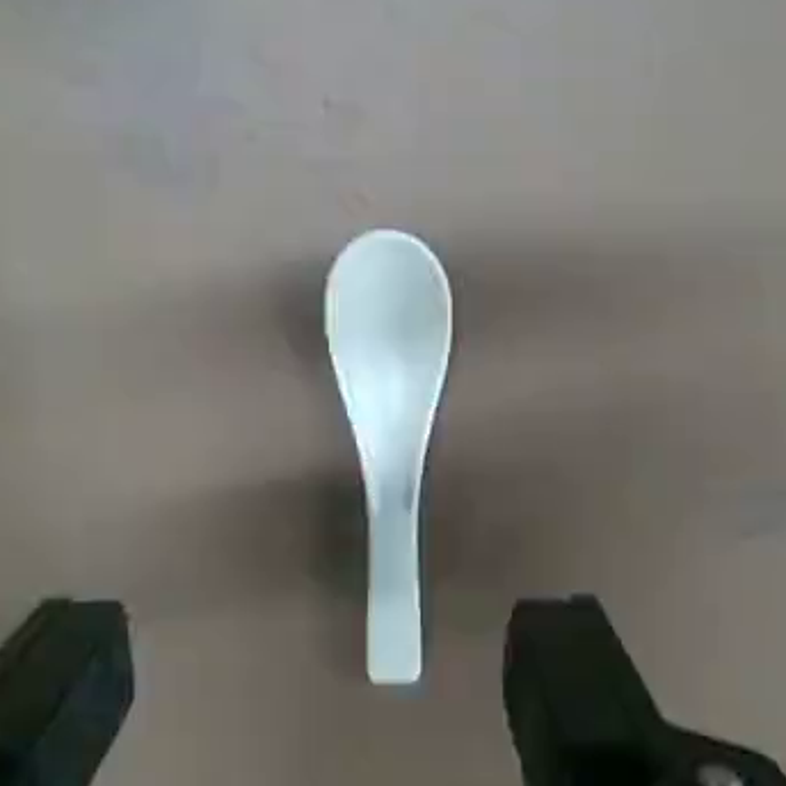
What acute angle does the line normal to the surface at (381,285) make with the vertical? 7°
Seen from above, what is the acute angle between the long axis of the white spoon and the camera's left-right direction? 90°
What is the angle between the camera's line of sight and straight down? 14°
